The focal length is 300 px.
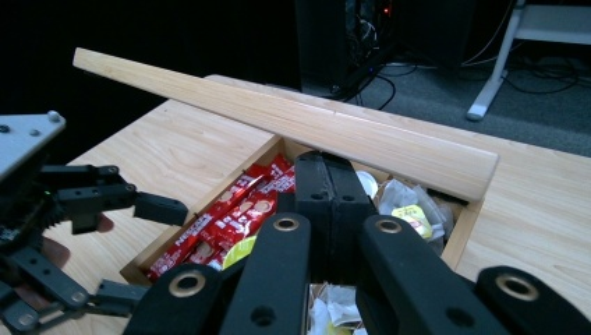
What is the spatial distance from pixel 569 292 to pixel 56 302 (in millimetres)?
382

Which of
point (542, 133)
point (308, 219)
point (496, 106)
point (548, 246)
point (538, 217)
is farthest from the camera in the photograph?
point (496, 106)

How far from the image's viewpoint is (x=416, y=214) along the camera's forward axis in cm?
27.2

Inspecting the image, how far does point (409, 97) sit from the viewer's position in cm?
168.7

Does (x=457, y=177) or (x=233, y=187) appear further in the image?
(x=233, y=187)

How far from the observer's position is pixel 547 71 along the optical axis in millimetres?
1648

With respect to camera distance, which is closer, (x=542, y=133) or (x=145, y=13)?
(x=145, y=13)

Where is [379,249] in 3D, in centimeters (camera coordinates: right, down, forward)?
(1.9, 1.8, 6.6)

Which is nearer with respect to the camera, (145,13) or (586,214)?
(586,214)

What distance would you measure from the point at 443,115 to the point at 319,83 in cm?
73.3

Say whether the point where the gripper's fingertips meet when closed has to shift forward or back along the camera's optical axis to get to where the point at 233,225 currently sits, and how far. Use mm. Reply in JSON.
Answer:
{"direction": "forward", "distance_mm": 155}

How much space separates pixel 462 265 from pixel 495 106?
5.024ft

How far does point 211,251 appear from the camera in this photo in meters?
0.282

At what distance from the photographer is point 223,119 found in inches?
21.93

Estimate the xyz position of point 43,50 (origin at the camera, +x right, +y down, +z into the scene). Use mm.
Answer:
(-713, -335, 856)

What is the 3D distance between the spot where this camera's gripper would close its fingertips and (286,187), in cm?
18.5

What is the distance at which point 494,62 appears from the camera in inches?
70.75

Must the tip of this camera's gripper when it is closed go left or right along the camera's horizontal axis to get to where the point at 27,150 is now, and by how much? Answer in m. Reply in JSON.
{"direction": "left", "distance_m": 0.148}

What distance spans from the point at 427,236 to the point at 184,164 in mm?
369

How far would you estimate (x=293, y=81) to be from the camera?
1872 mm

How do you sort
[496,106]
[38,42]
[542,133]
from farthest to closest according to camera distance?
[496,106] → [542,133] → [38,42]

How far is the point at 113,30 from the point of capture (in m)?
1.003

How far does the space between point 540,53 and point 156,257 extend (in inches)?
90.06

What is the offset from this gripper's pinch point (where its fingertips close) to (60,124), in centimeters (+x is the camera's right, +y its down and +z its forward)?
(-14.3, -3.3, 6.0)

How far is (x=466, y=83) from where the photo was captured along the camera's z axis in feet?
5.564

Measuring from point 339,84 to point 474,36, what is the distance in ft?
2.758

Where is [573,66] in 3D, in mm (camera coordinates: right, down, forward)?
(1522, -556, 1639)
